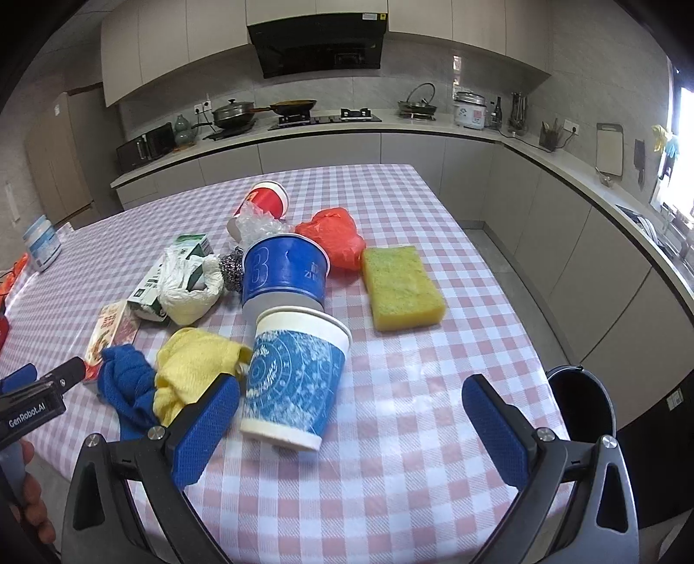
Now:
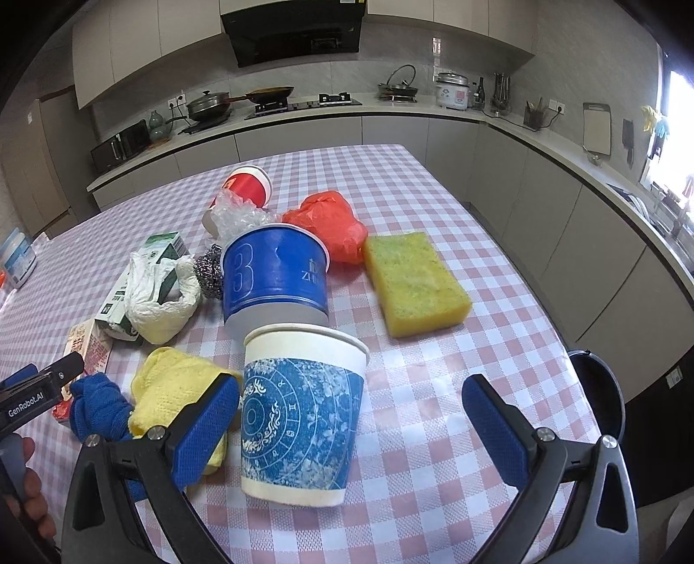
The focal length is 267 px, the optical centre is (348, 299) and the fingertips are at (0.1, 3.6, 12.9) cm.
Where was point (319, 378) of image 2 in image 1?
[308, 346]
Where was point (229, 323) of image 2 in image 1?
[245, 308]
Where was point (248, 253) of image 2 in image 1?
[264, 254]
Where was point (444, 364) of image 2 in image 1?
[419, 355]
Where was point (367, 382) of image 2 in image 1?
[351, 362]
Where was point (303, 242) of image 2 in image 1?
[308, 248]
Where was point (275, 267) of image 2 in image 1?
[285, 266]
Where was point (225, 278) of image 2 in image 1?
[245, 274]
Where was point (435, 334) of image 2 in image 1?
[413, 330]
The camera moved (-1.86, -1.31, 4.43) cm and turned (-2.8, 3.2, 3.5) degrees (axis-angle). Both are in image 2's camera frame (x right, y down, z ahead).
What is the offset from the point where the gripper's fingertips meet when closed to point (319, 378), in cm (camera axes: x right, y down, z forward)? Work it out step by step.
Same point in image 1: (308, 346)
Lens distortion: small
With the camera's turn undone = (308, 346) rotated by (2.8, -3.2, -3.5) degrees = (296, 336)
Disparity in y = 336 - 378 = -42 px
Pixels from centre = 336 - 299 = 37 px
Depth = (focal length * move down - pixels from centre * move ahead) / disparity = (267 * (-1.31) - 37 * 4.43) / (-42) = (-349.77 - 163.91) / (-42) = -513.68 / (-42) = 12.2 cm
Right of the camera: about -1.4 cm
Down from the camera: about 3.8 cm
Offset = (right, down, depth) - fingertips = (-1.4, 3.8, 12.2) - (0.1, 3.6, 12.9) = (-1.5, 0.2, -0.7) cm
Is that point where the fingertips would close? yes
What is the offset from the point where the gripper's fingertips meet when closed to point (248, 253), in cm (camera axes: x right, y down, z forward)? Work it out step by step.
Same point in image 1: (264, 254)
Lens distortion: small
With the camera's turn undone = (264, 254) rotated by (2.8, -3.2, -3.5) degrees = (243, 245)
Disparity in y = 245 - 253 = -8 px, too small to triangulate
Estimated depth: about 15.3 cm
Right of the camera: about -6.1 cm
Down from the camera: about -2.8 cm
Offset = (right, down, depth) - fingertips = (-6.1, -2.8, 15.3) - (0.1, 3.6, 12.9) = (-6.2, -6.4, 2.4) cm
Is that point where the fingertips would close? no
